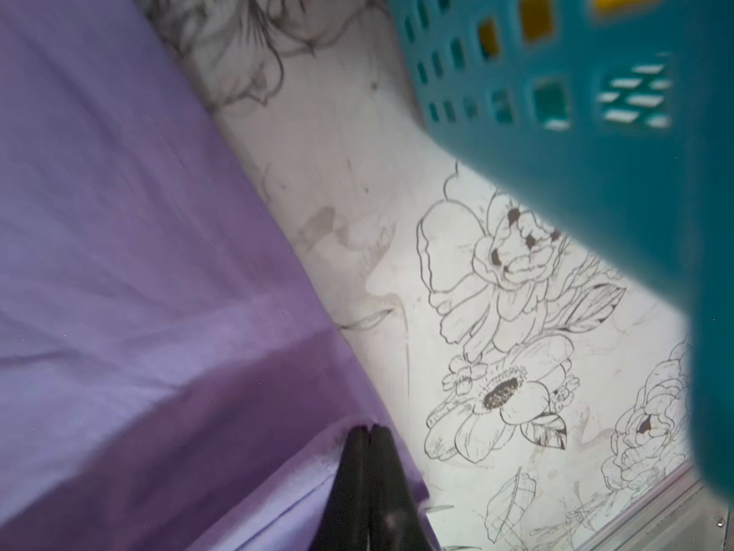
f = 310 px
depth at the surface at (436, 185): 0.123 meters
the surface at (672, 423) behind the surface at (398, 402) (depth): 0.094 meters
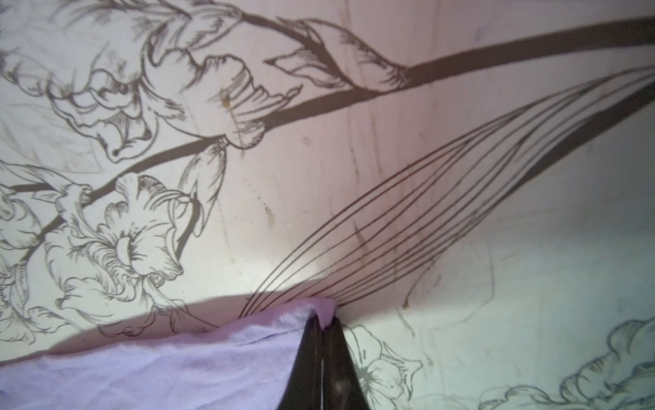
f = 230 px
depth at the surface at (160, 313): 0.110 meters
